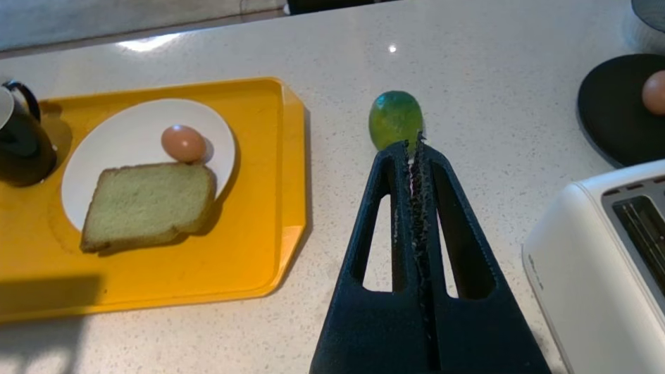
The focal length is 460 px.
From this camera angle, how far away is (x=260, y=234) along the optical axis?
511 mm

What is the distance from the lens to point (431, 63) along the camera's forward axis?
61.3cm

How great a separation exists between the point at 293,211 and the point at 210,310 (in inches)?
5.15

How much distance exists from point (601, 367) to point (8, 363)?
0.55 metres

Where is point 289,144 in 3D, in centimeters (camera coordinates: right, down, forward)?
(-4.9, -5.1, 53.7)

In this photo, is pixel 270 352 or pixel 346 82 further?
pixel 346 82

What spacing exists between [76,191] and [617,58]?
0.69m

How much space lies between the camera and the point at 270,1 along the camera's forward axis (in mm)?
1958

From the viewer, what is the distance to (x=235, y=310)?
18.56 inches

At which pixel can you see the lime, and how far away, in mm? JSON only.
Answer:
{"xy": [395, 119], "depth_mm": 502}

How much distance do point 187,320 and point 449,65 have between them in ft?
1.48

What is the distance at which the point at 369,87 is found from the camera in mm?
604

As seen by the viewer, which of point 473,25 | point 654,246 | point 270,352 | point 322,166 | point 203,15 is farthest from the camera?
point 203,15

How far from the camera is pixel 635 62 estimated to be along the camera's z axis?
0.56m

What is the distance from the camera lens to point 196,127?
1.900ft

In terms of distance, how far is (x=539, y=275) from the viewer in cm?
40.5

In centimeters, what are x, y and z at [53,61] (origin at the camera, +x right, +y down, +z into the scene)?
(-41.0, -18.5, 69.1)

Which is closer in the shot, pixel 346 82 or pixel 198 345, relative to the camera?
pixel 198 345
